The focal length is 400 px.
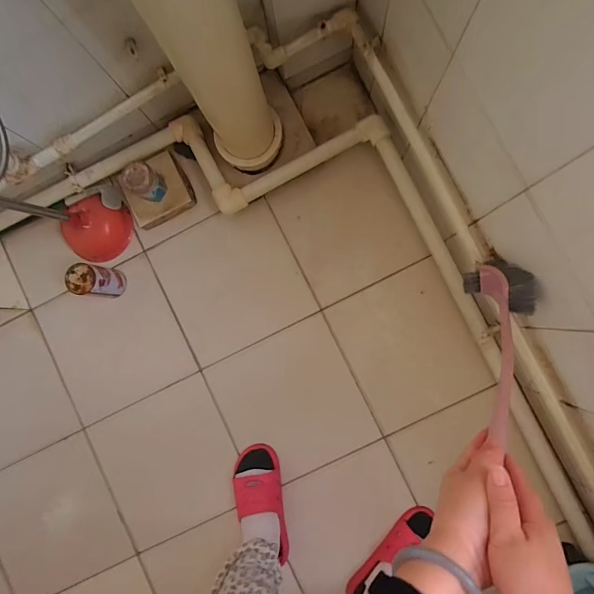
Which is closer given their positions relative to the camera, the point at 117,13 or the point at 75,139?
the point at 117,13

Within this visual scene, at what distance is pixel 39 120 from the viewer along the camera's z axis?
0.715m

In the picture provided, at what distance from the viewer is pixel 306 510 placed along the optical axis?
86.1 centimetres

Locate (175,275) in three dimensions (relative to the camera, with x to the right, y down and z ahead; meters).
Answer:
(-0.274, -0.049, 0.910)

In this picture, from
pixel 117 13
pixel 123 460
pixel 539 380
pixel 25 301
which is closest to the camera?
pixel 117 13

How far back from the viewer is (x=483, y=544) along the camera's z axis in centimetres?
33.2

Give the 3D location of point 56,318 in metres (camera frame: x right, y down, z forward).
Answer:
(-0.556, 0.049, 0.928)

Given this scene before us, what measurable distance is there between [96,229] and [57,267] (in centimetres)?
18.3

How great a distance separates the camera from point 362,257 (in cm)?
87.3

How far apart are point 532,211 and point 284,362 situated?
1.941 feet

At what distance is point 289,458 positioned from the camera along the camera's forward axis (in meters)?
0.953

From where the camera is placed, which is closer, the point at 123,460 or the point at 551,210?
the point at 551,210

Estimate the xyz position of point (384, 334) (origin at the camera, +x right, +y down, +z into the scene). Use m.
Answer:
(0.187, 0.081, 0.861)

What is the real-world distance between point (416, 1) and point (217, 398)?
2.631 ft

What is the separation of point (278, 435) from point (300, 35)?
2.732 ft

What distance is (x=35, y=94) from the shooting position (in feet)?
2.260

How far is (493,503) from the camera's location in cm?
34.3

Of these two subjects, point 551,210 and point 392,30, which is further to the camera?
point 392,30

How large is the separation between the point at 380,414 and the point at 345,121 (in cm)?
64.9

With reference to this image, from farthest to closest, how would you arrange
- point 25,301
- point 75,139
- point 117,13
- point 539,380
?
point 25,301
point 75,139
point 539,380
point 117,13

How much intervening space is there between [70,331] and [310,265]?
1.893ft

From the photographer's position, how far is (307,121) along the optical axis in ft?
2.941

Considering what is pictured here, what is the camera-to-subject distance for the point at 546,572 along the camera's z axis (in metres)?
0.298
